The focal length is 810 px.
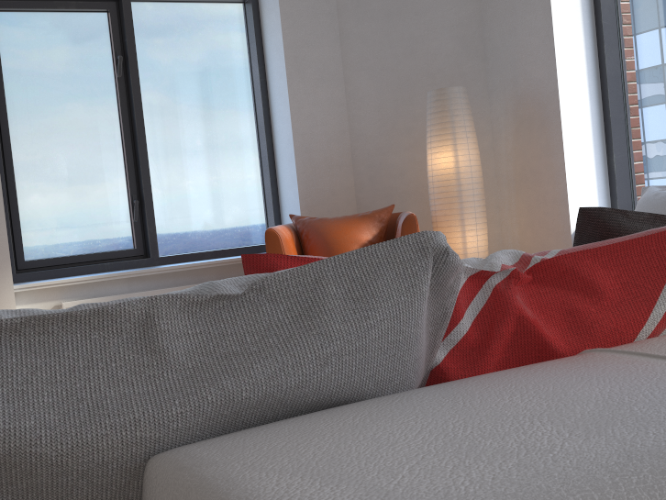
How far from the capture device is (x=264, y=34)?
5.87 m

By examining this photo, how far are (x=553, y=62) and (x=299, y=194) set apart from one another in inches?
73.2

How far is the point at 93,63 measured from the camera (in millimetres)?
5465

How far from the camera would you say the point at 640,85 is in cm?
503

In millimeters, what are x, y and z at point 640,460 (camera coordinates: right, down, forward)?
(157, 108, 426)

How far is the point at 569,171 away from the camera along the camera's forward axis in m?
5.01

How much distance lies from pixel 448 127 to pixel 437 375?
14.8ft

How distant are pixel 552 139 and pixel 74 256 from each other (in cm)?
317

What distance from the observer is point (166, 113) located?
18.7 ft

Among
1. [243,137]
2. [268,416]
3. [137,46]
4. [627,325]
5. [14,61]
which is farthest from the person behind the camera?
[243,137]

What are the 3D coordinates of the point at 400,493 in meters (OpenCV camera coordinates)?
(0.03, 0.12, 0.40)

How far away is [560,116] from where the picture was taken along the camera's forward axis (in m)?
4.98

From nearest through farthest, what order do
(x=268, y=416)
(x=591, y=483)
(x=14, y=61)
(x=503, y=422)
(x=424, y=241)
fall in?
(x=591, y=483)
(x=503, y=422)
(x=268, y=416)
(x=424, y=241)
(x=14, y=61)

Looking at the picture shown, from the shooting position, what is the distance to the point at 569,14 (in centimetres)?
502

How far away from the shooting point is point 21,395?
53cm

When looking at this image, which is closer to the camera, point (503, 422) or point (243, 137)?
point (503, 422)

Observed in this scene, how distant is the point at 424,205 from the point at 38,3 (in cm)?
293

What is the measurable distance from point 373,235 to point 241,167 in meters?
1.44

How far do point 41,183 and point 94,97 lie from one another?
27.4 inches

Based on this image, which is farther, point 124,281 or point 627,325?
point 124,281

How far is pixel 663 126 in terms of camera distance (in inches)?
194

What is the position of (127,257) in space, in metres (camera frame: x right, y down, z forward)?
(-1.42, 0.05, 5.55)

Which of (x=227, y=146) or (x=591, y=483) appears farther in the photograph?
(x=227, y=146)
